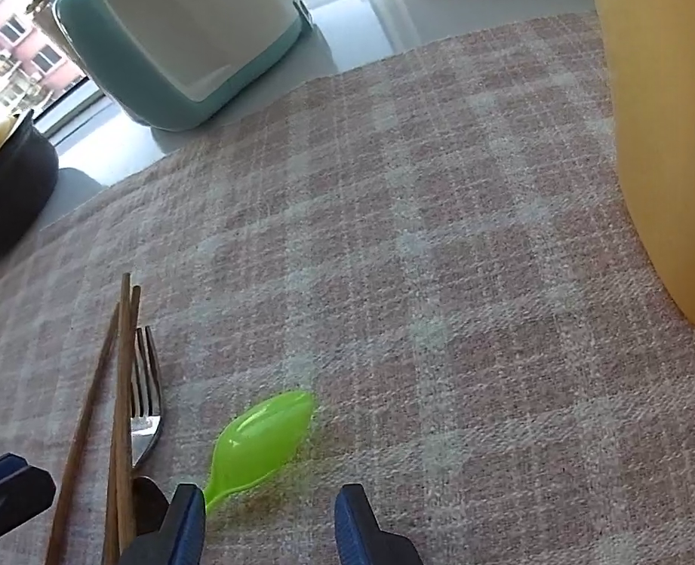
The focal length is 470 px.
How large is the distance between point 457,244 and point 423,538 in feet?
0.331

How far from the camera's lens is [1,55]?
155.3 centimetres

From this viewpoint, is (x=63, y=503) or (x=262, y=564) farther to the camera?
(x=63, y=503)

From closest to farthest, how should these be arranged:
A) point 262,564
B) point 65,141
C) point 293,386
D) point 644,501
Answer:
point 644,501 < point 262,564 < point 293,386 < point 65,141

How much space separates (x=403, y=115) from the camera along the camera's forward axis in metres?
0.218

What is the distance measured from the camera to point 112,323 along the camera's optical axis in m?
0.220

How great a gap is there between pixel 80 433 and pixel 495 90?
259mm

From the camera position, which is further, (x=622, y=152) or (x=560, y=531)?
(x=622, y=152)

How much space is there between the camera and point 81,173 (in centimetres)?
36.9

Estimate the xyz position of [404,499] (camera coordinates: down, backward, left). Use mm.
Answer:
(62, -124, -18)

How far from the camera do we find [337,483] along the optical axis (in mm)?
134

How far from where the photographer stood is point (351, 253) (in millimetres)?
183

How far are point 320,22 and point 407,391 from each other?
0.314 m

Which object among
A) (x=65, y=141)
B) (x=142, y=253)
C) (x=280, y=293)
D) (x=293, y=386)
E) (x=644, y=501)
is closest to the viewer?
(x=644, y=501)

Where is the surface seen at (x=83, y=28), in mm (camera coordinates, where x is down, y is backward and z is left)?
(-152, -201, 135)

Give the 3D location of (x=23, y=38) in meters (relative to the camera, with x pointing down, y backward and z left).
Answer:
(-1.252, -1.567, 1.398)

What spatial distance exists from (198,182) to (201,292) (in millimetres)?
85

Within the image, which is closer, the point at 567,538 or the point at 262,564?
the point at 567,538

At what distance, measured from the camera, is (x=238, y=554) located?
0.130 meters

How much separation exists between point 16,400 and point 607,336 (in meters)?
0.304

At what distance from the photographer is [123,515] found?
13.5 cm

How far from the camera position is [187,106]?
262mm

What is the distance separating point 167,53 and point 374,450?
0.813 ft
